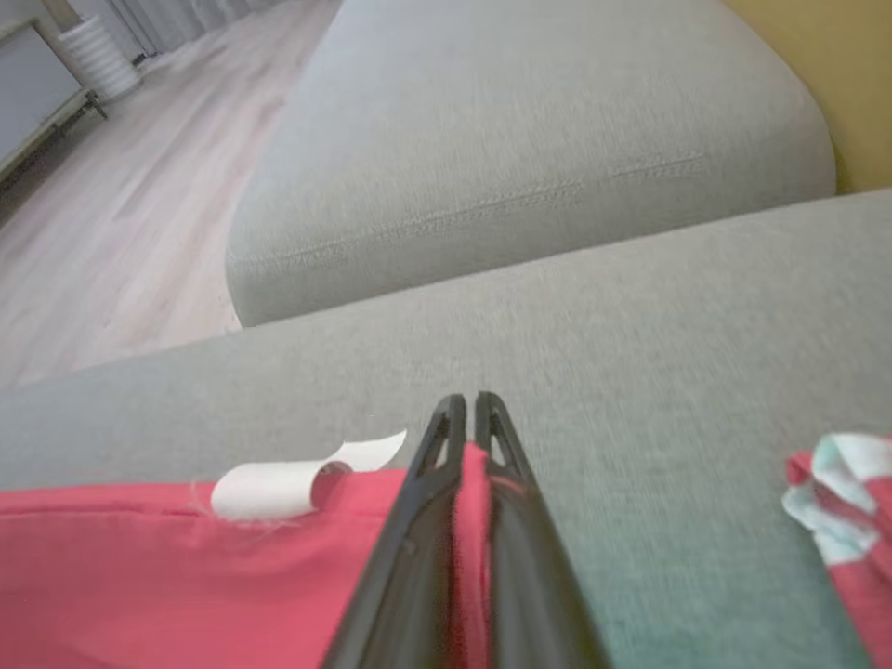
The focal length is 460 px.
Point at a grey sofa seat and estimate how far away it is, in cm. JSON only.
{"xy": [511, 131], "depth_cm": 37.6}
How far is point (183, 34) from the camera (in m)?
2.882
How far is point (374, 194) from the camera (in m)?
0.392
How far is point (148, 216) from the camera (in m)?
1.381
